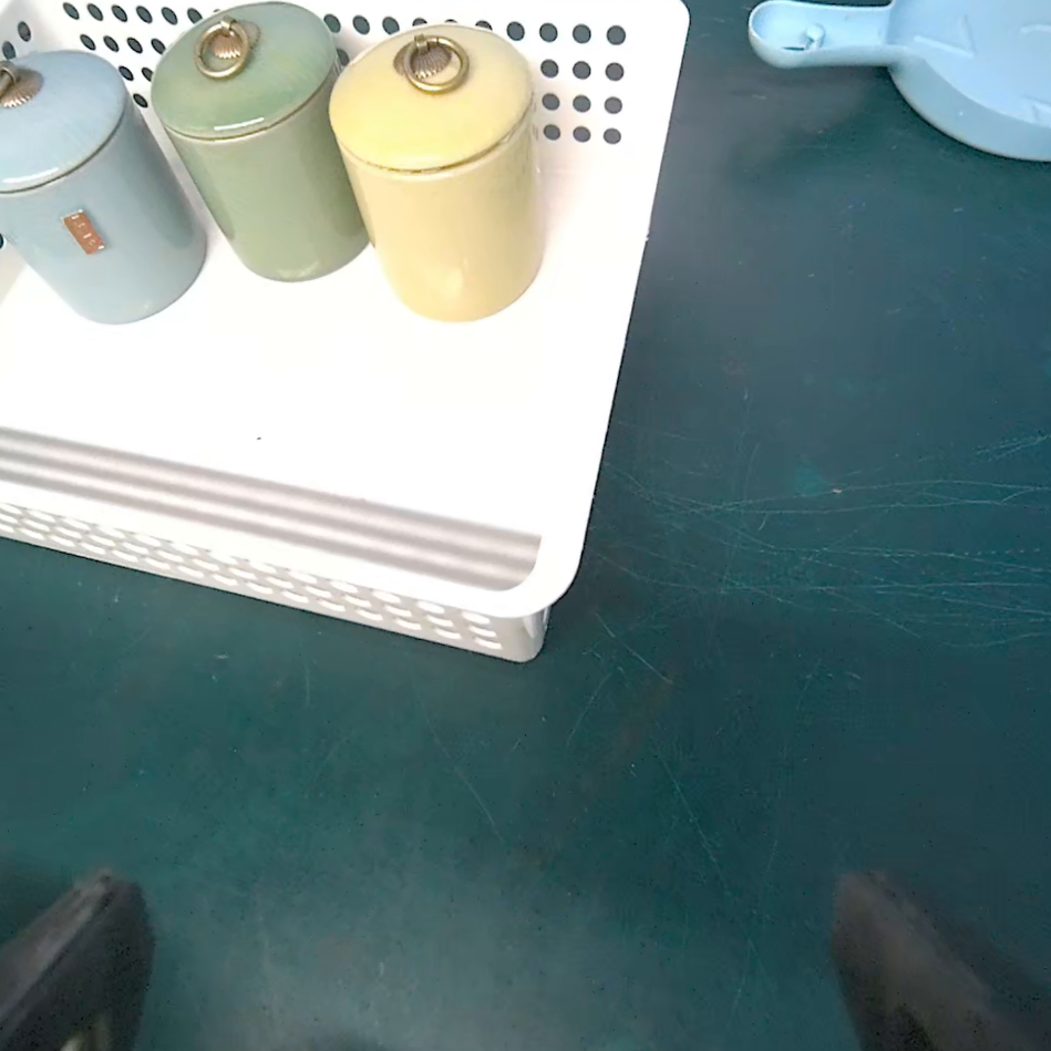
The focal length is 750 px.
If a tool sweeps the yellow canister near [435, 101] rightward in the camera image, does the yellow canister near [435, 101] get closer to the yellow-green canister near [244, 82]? no
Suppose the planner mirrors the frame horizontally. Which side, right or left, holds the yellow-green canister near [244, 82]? right
